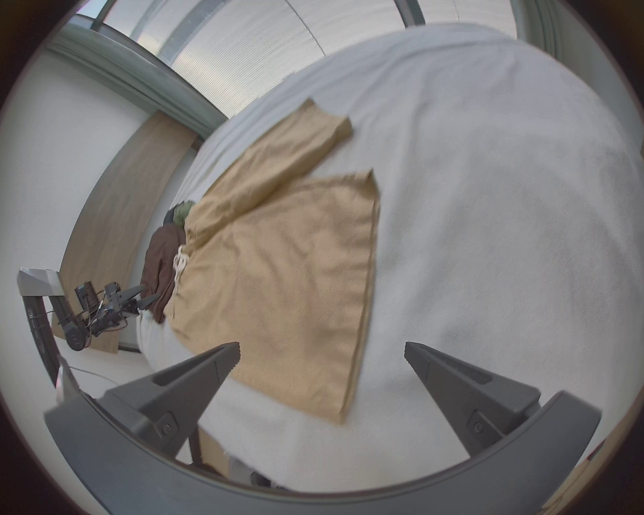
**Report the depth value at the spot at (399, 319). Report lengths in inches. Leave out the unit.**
5.0

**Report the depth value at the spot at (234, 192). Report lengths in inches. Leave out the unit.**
11.1

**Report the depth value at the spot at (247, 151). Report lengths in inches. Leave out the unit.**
15.6

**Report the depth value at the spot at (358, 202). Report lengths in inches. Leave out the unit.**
7.0

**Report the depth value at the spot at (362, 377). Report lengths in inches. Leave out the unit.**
4.9

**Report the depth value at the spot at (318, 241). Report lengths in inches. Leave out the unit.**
7.5

